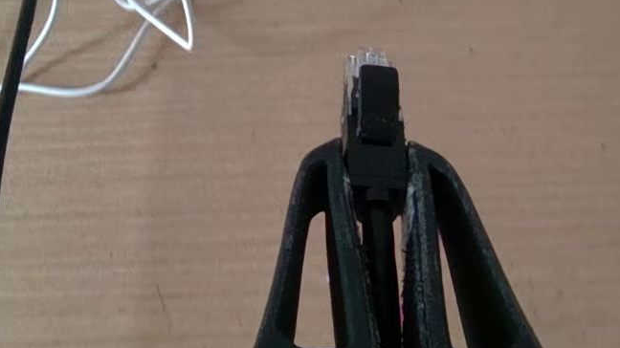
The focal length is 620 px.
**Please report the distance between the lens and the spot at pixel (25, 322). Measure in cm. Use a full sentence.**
By my estimate, the spot at pixel (25, 322) is 24.7 centimetres from the camera.

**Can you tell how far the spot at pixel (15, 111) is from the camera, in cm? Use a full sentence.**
The scene depth at the spot at pixel (15, 111) is 28.6 centimetres.

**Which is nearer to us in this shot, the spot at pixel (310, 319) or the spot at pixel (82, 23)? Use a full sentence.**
In the depth comparison of the spot at pixel (310, 319) and the spot at pixel (82, 23), the closer one is the spot at pixel (310, 319).

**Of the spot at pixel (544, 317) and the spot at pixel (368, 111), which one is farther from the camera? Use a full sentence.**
Ranking the spot at pixel (368, 111) and the spot at pixel (544, 317) by depth, the farther comes out as the spot at pixel (544, 317).

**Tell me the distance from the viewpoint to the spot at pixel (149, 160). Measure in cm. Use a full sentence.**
By my estimate, the spot at pixel (149, 160) is 27.2 centimetres from the camera.

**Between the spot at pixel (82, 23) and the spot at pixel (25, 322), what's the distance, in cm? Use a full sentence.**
A straight line from the spot at pixel (82, 23) to the spot at pixel (25, 322) would be 14.2 centimetres long.

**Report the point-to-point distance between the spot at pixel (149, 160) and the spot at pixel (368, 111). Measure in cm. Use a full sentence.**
The Euclidean distance from the spot at pixel (149, 160) to the spot at pixel (368, 111) measures 17.6 centimetres.

